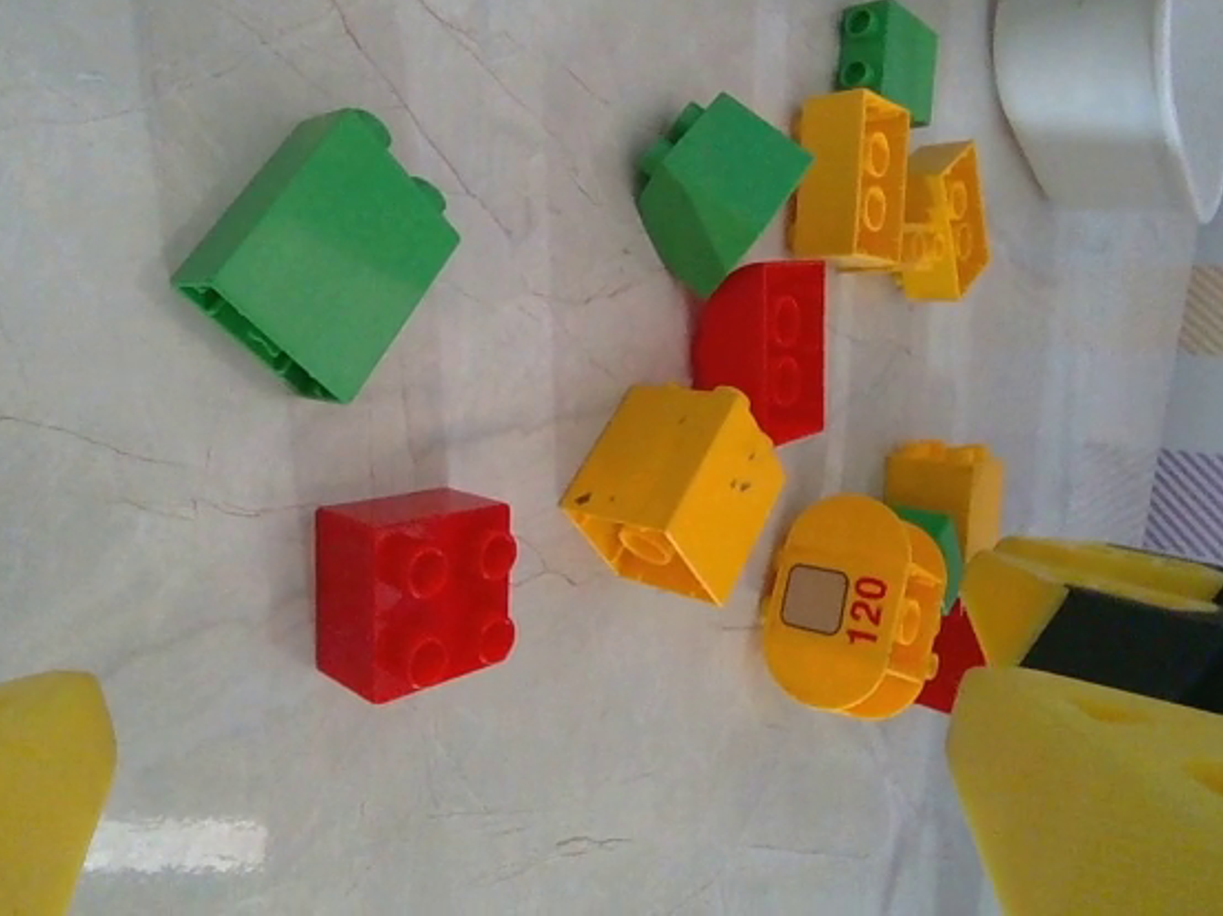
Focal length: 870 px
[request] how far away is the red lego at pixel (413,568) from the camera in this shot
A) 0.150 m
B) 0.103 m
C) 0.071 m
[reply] A) 0.150 m
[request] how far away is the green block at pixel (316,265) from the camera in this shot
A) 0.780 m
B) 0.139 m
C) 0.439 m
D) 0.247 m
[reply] B) 0.139 m
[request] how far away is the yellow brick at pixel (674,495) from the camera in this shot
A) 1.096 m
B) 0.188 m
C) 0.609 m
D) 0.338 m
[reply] B) 0.188 m
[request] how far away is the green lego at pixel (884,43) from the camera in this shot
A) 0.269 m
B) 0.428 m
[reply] A) 0.269 m
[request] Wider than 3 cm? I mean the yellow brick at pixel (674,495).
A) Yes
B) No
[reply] A) Yes
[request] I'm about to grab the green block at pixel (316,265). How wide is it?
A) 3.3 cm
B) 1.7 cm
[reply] A) 3.3 cm
